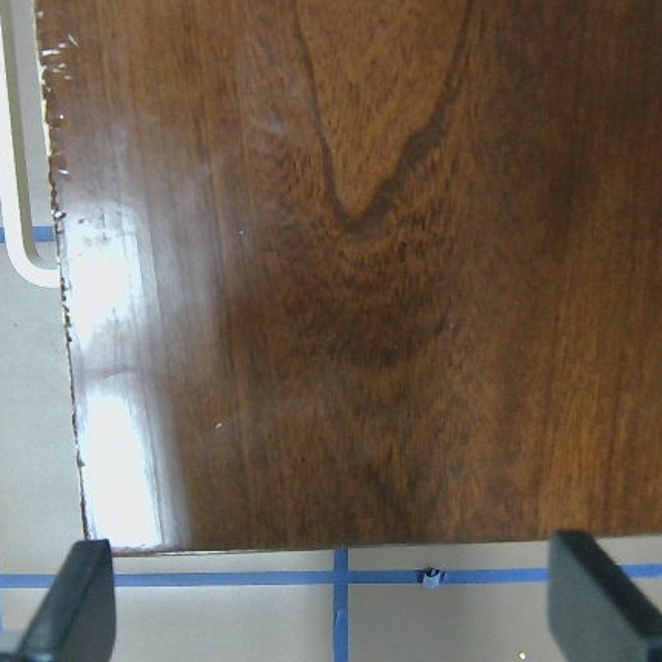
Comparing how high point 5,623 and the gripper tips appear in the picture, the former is lower.
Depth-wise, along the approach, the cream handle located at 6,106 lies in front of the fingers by 13.3 cm.
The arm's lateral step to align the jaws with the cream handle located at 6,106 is 11.7 cm to the left.
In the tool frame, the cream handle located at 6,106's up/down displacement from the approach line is 11.7 cm up.
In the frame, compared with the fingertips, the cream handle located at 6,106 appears higher.
